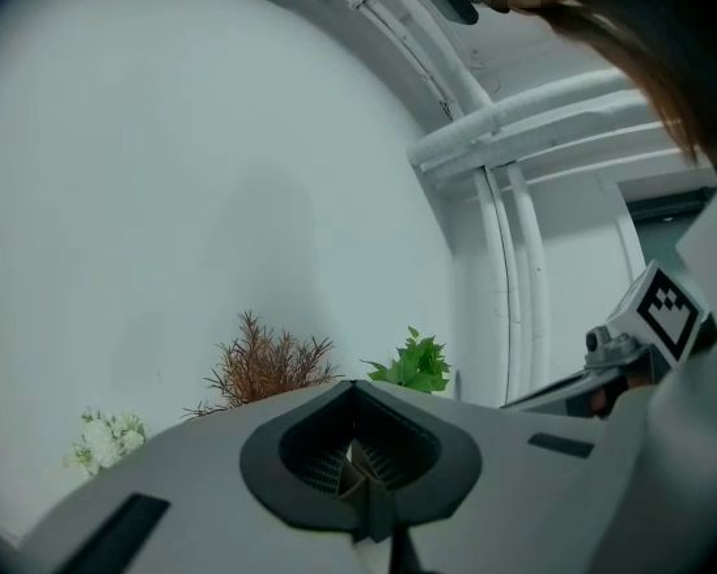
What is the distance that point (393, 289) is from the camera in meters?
0.73

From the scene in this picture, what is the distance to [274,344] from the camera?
1.305ft

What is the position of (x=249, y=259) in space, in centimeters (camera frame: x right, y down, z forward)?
(-23.3, -5.9, 38.6)

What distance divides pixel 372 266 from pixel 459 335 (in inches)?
33.84

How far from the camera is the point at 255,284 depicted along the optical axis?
39.1 cm

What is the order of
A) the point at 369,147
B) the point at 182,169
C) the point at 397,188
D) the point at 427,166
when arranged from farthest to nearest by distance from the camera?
the point at 427,166
the point at 397,188
the point at 369,147
the point at 182,169

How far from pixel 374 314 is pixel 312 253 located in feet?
0.93

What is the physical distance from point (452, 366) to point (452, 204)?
111.8cm

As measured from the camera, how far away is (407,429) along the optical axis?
6.1cm

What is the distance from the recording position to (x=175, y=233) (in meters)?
0.28

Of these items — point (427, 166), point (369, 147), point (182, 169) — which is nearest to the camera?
point (182, 169)

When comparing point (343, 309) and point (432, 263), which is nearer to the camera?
point (343, 309)

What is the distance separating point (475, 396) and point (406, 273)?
916 mm

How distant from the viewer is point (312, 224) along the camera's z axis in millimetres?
510

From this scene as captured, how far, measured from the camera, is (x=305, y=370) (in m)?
0.30

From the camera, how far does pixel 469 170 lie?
101.3 centimetres

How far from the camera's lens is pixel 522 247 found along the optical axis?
2.759ft

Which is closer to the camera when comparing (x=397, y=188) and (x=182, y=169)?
(x=182, y=169)

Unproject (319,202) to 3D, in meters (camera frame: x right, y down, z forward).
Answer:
(-0.110, -0.246, 0.538)

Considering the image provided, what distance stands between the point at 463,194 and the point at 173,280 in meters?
1.60

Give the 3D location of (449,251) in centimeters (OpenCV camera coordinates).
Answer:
(59.0, -22.9, 121.1)

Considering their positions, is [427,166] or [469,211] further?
[469,211]

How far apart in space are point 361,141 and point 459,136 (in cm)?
54.5
